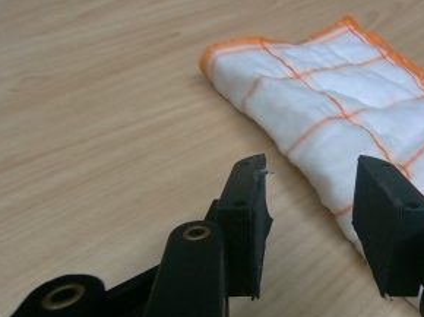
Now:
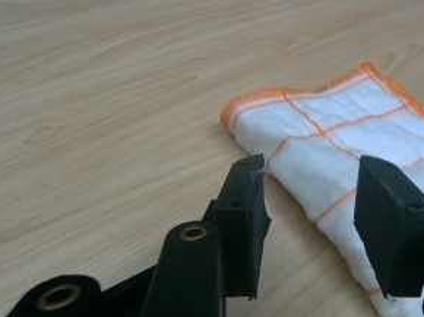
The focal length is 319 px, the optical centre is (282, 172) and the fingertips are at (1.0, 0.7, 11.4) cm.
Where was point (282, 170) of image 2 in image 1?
[256, 107]
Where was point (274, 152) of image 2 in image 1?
[248, 92]
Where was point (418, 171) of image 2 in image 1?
[391, 110]
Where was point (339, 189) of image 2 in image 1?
[309, 121]
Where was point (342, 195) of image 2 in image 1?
[311, 126]
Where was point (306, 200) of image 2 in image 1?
[277, 134]
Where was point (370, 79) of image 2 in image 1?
[350, 32]
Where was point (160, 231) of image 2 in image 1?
[139, 166]
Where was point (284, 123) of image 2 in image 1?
[259, 65]
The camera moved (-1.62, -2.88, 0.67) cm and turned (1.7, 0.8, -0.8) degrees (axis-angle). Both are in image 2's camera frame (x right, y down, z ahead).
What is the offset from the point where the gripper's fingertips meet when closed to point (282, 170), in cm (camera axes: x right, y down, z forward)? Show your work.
Match in image 1: (256, 107)
Lens distortion: small
Corrected for the turn = (256, 107) rotated by (-1.7, -0.8, 0.8) degrees = (253, 116)
Parallax in y = 116 - 170 = -54 px
Pixels from centre = 116 - 172 = -56 px
Depth = (focal length × move down - pixels from centre × move ahead) / parallax = (319 × (-2.88) - (-56) × 0.67) / (-54) = (-918.72 - (-37.52)) / (-54) = -881.2 / (-54) = 16.3 cm
Right of the camera = (x - centre x) × depth / focal length = (282 - 282) × 16.3 / 319 = 0.0 cm
Down from the camera = (y - centre y) × depth / focal length = (170 - 172) × 16.3 / 319 = -0.1 cm
From the fingertips = (right, down, depth) - fingertips = (0.0, -0.1, 16.3) - (1.0, 0.7, 11.4) = (-1.0, -0.8, 4.9) cm
Is that point where the fingertips would close? no
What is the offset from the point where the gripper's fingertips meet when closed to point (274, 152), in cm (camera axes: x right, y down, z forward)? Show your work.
Match in image 1: (248, 92)
Lens distortion: small
Corrected for the turn = (248, 92) rotated by (-1.7, -0.8, 0.8) degrees = (245, 101)
Parallax in y = 101 - 152 = -51 px
Pixels from centre = 101 - 172 = -71 px
Depth = (focal length × move down - pixels from centre × move ahead) / parallax = (319 × (-2.88) - (-71) × 0.67) / (-51) = (-918.72 - (-47.57)) / (-51) = -871.15 / (-51) = 17.1 cm
Right of the camera = (x - centre x) × depth / focal length = (274 - 282) × 17.1 / 319 = -0.4 cm
Down from the camera = (y - centre y) × depth / focal length = (152 - 172) × 17.1 / 319 = -1.1 cm
From the fingertips = (right, down, depth) - fingertips = (-0.4, -1.1, 17.1) - (1.0, 0.7, 11.4) = (-1.4, -1.8, 5.7) cm
Is that point where the fingertips would close? no
